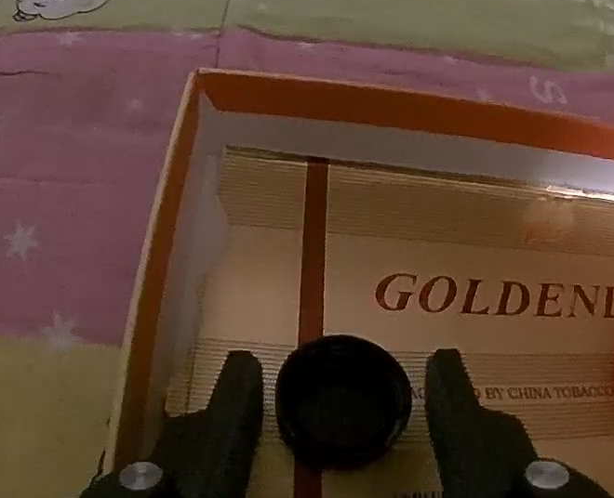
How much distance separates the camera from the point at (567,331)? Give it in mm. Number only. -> 148
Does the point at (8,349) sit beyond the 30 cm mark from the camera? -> no
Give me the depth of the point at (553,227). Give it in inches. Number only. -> 6.6
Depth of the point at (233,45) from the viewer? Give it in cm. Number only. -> 20.3
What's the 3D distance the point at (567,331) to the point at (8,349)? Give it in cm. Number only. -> 15.1
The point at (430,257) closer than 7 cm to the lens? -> no
